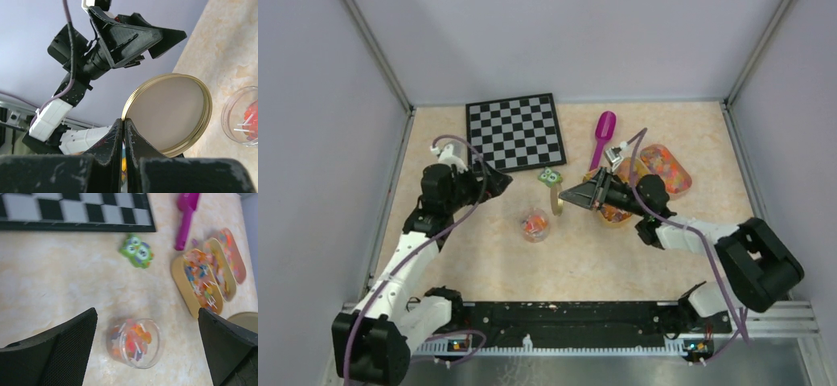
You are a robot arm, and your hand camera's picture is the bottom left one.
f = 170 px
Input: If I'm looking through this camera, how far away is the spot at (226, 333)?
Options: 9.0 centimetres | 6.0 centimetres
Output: 9.0 centimetres
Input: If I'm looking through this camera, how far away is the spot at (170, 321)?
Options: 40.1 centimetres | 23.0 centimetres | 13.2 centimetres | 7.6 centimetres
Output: 40.1 centimetres
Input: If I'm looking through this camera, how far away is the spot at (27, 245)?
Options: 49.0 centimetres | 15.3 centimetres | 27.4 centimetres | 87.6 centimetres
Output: 27.4 centimetres
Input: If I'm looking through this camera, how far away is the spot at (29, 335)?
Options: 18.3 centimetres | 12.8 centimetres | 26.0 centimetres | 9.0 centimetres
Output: 26.0 centimetres
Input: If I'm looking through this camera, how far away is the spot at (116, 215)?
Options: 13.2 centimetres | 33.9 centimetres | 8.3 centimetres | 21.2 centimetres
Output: 33.9 centimetres
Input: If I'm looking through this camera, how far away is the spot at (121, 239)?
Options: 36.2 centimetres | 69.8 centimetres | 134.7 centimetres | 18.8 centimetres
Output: 36.2 centimetres
